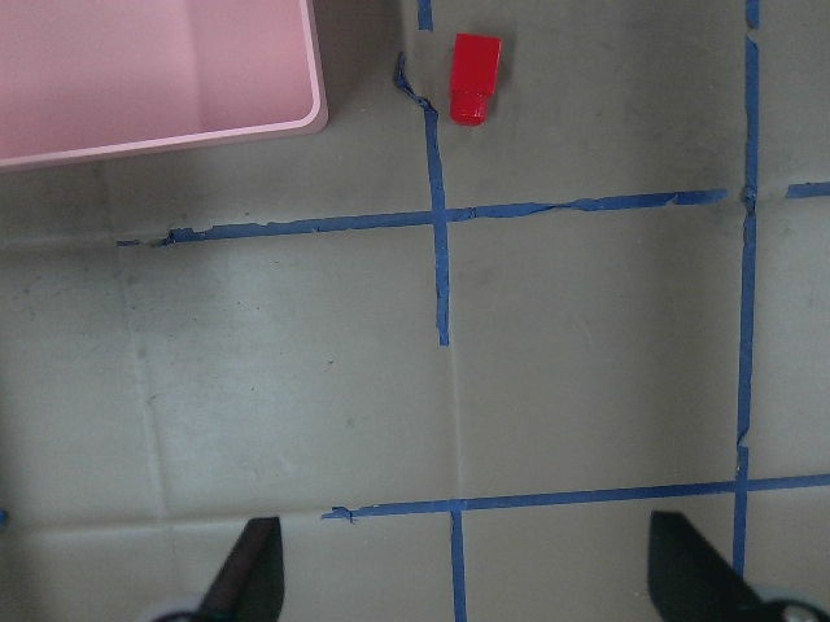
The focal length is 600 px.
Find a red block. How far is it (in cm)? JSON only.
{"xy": [472, 77], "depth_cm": 41.4}
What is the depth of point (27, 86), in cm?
44.3
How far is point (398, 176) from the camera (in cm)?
45.8
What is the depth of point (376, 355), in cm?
48.3
